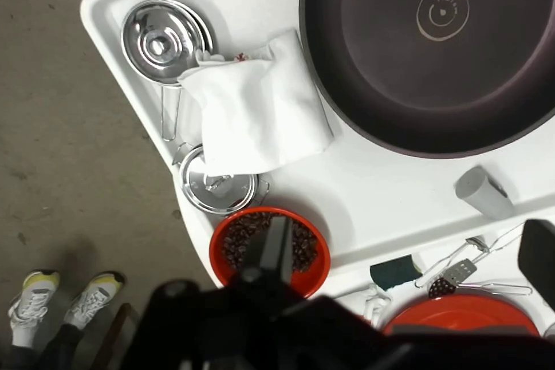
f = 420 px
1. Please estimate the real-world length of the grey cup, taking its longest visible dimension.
~7.6 cm
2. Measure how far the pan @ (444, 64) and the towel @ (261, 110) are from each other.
~21.9 cm
